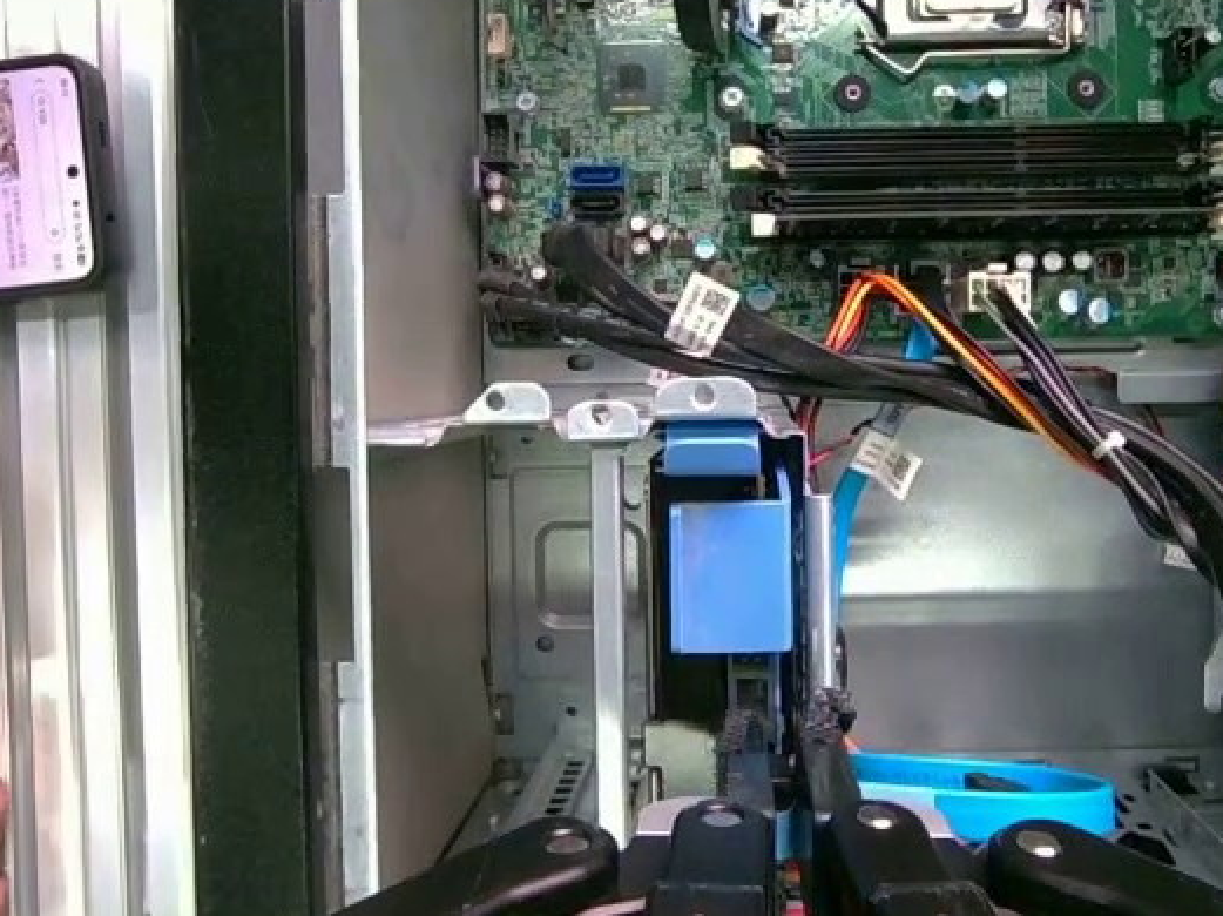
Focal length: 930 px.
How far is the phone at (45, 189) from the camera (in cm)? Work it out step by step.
Real span ~ 7.9 cm
Opposite edges: (45, 57), (45, 290)
Apparent span = 290 - 57 = 233 px
Distance from the camera = focal length * real span / apparent span = 930 * 7.9 / 233 = 31.5 cm
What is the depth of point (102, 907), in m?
0.328
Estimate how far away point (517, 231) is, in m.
0.300
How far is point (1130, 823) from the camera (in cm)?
28.6
